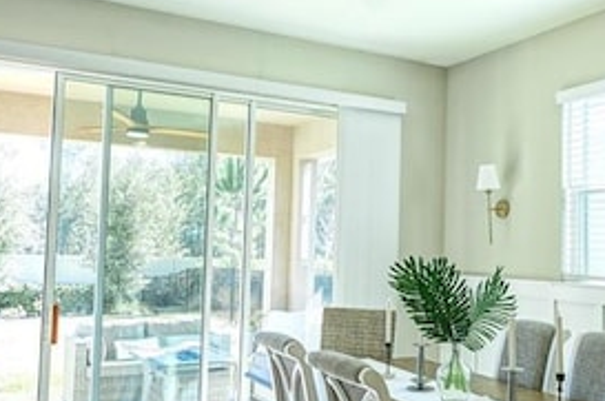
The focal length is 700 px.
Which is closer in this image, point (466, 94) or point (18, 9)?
point (18, 9)

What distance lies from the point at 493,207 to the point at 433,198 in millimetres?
643

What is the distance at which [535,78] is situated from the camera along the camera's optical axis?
419cm

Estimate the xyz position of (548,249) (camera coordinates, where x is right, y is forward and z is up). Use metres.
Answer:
(1.47, 3.96, -0.29)

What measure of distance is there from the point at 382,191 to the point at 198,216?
1.28m

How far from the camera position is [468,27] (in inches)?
164

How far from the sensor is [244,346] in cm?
434

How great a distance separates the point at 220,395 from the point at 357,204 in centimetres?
150

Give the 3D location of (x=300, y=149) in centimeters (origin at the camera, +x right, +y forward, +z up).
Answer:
(2, 506, 36)

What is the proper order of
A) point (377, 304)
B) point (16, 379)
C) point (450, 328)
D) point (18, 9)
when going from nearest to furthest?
point (450, 328) < point (18, 9) < point (377, 304) < point (16, 379)

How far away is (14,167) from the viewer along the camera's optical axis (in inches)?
253

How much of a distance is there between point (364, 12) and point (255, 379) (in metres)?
2.12

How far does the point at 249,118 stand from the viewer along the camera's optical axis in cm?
445

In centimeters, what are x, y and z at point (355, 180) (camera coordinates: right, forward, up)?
(38, 476, 13)

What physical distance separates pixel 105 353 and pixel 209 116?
1.48 m

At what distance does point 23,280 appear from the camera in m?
6.47

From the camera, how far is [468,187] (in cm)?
475

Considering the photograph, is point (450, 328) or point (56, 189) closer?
point (450, 328)

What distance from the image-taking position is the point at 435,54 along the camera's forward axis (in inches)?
189

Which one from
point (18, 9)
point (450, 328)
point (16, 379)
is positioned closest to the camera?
point (450, 328)

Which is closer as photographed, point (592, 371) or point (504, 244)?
point (592, 371)

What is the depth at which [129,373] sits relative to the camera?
162 inches

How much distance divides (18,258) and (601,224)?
16.1 ft
